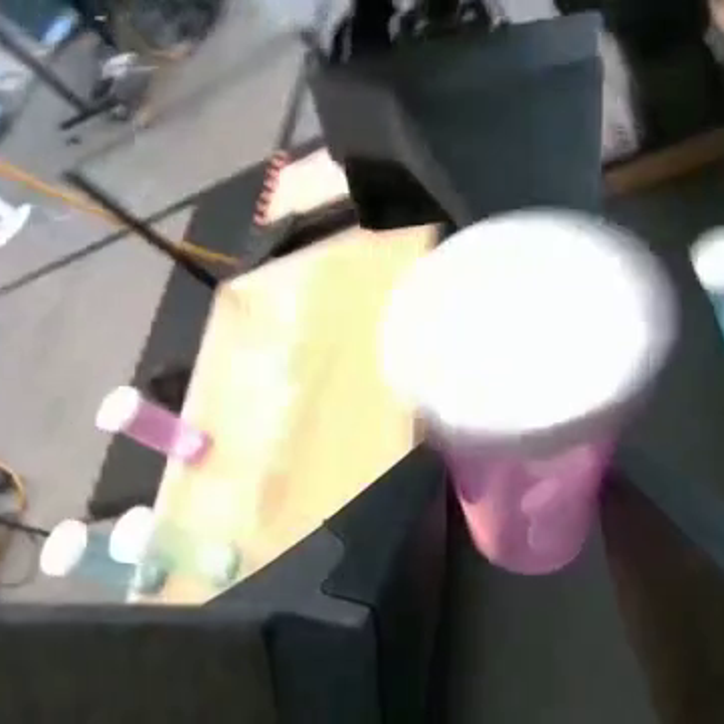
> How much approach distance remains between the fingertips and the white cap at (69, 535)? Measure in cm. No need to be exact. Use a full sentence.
The fingertips would draw even with the white cap at (69, 535) after a forward move of 19 cm.
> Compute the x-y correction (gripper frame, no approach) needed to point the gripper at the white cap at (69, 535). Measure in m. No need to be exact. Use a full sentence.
The in-plane displacement from the gripper axis to the white cap at (69, 535) amounts to 0.21 m to the left and 0.14 m down.
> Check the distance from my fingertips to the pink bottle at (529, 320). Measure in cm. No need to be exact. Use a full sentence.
The Euclidean distance from the gripper fingertips to the pink bottle at (529, 320) is 4 cm.
